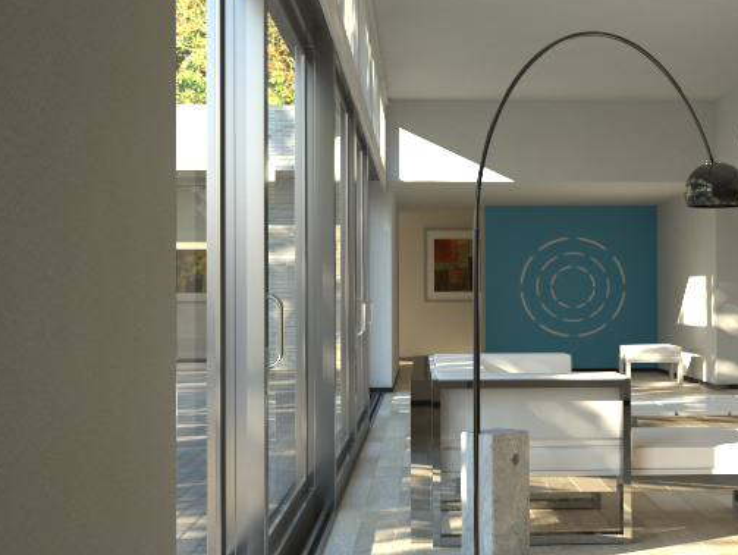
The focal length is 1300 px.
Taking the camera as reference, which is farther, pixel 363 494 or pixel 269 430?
pixel 363 494

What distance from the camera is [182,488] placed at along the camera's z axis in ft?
11.2

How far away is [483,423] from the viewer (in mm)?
5089

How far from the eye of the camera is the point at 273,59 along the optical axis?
15.5 ft

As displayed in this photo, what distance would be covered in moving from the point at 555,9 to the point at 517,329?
8.09m

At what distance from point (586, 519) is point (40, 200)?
4.52m

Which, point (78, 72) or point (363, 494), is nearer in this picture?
point (78, 72)

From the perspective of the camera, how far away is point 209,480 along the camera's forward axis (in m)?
3.83

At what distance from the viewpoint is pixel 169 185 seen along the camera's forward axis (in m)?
2.07

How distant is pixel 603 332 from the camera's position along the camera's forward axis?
55.5ft

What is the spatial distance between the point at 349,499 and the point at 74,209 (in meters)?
4.89

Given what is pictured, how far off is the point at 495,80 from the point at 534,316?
528cm

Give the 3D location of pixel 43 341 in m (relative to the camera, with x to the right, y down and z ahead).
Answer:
(-0.33, 0.07, 1.39)

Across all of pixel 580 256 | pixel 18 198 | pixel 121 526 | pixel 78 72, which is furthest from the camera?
pixel 580 256

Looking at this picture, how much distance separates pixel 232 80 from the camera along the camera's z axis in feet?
13.4

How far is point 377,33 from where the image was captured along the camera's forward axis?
10.3 m

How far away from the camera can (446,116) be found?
44.6 ft

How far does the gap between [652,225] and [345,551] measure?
12644mm

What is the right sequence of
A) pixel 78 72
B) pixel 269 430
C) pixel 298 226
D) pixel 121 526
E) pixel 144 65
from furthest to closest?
pixel 298 226, pixel 269 430, pixel 144 65, pixel 121 526, pixel 78 72

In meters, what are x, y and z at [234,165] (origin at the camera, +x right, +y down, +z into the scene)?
(-0.41, -0.35, 4.07)

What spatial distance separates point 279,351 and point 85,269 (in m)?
2.55

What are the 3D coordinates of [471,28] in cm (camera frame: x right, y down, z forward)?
(79, -192, 1003)

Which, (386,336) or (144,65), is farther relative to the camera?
(386,336)
